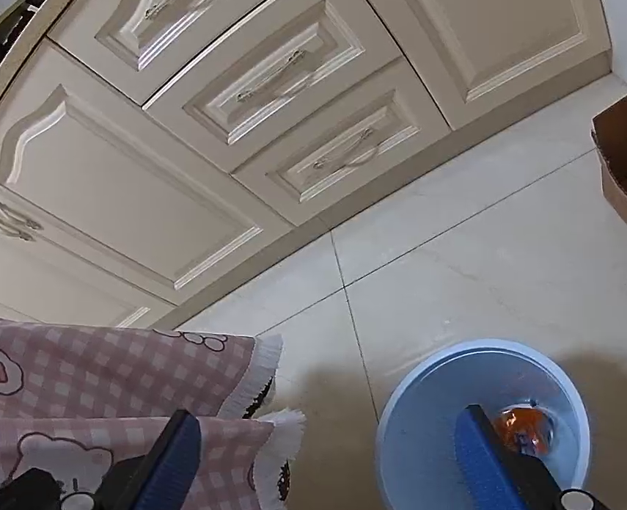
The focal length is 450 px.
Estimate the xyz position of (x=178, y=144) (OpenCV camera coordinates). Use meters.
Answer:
(-0.247, -0.206, 0.794)

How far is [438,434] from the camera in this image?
578 mm

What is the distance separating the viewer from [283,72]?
0.720 meters

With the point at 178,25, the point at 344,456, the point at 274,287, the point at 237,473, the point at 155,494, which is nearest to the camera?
the point at 155,494

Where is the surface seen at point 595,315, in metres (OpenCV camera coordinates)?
(0.460, 0.090, 0.632)

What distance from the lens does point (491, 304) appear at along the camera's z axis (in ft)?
2.482

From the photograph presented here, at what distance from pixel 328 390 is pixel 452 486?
1.161 ft

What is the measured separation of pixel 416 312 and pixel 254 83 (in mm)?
511

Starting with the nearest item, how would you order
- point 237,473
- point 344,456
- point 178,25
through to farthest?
point 237,473, point 178,25, point 344,456

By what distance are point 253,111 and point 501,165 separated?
1.649 feet

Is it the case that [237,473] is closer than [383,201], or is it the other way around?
[237,473]

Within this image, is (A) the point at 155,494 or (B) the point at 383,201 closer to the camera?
(A) the point at 155,494

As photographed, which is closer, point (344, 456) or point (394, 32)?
point (394, 32)

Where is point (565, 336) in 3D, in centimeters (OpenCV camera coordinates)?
(41.2, 12.6, 65.2)

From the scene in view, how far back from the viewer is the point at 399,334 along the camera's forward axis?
84.2 centimetres

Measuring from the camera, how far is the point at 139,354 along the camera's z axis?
375 mm

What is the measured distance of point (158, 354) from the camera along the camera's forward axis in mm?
386

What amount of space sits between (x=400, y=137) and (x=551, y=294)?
41.8 cm

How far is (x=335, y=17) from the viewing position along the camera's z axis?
65.4 centimetres

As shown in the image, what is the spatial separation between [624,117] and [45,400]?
0.822 metres

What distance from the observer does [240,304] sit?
1.143 meters

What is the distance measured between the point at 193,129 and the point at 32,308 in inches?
28.24

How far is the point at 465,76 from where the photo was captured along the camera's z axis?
776 millimetres
